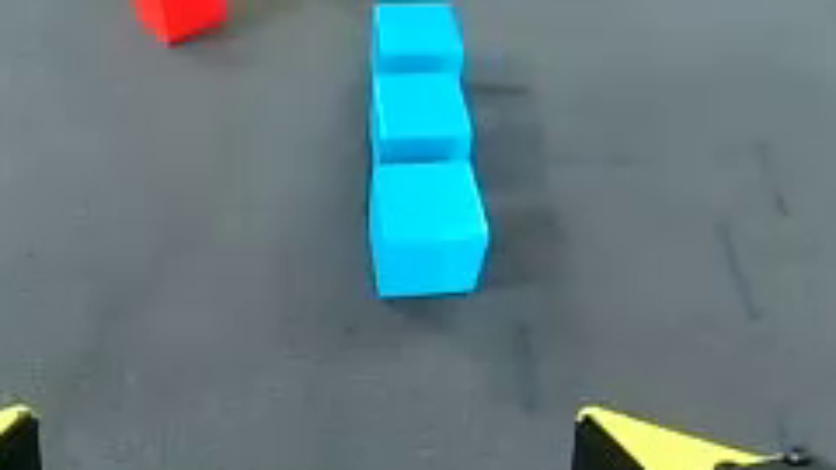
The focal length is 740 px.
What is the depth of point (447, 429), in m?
0.193
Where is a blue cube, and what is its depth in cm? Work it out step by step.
Location: (430, 224)
Edges: (425, 166), (431, 295)
Span in the image = √((431 - 425)² + (295 - 166)²) = 129 px
Physical span ≈ 3.9 cm
Depth = focal length × physical span / span in the image = 740 × 3.9 / 129 = 22.4 cm
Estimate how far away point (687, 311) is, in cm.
21.8
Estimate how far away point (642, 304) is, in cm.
22.1
